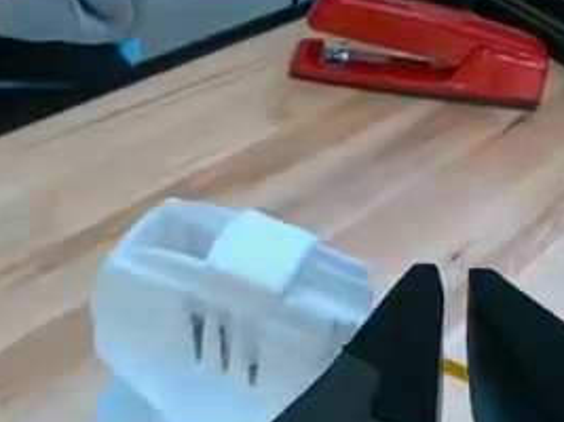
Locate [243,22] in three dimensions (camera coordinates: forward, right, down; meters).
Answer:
(0.536, -0.028, -0.147)

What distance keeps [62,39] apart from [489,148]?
1.018 ft

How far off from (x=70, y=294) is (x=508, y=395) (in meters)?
0.32

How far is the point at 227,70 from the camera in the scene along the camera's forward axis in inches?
19.50

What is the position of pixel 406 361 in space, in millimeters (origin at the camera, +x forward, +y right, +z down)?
(72, 13, 16)

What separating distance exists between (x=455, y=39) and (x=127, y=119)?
0.733ft

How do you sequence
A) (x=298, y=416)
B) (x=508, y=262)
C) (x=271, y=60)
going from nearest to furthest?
1. (x=298, y=416)
2. (x=508, y=262)
3. (x=271, y=60)

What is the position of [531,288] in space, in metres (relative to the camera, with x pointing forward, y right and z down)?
(0.364, 0.138, 0.043)

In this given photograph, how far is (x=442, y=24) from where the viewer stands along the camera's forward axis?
454 mm

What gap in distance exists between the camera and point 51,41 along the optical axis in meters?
0.51

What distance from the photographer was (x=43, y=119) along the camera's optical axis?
45.9cm

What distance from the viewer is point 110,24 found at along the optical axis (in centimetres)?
52.0

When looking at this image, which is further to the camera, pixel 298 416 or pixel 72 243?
pixel 72 243

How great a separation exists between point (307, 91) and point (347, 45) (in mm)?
44

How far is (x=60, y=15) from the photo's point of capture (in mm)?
512

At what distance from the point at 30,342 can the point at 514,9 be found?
16.58 inches

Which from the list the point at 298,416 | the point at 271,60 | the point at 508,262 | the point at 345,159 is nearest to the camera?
the point at 298,416

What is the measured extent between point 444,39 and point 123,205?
23.4 cm

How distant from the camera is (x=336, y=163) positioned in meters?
0.43

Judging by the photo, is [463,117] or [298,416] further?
[463,117]

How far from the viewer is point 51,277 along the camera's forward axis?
0.38 meters

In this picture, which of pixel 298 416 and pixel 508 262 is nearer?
pixel 298 416

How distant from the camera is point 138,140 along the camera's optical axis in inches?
17.61
